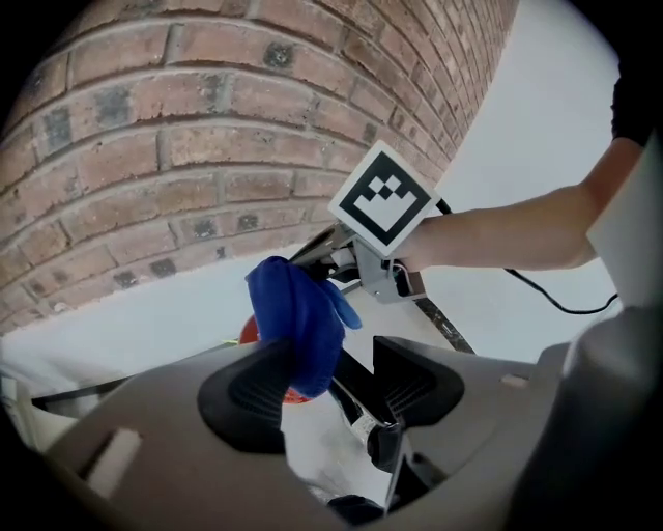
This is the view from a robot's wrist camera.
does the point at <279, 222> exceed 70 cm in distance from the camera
no
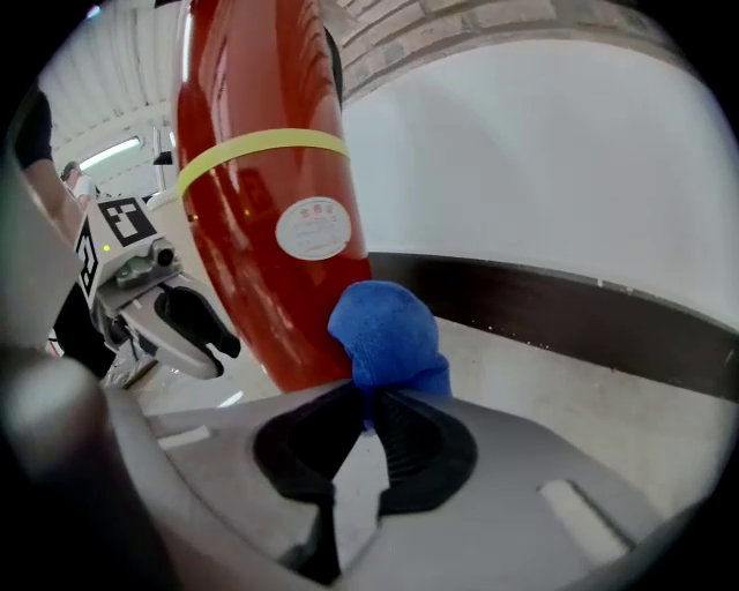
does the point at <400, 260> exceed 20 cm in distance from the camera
yes
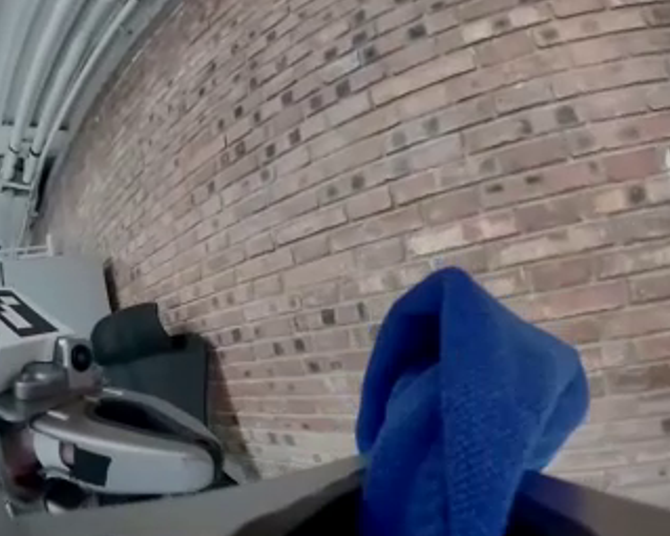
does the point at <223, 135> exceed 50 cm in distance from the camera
yes
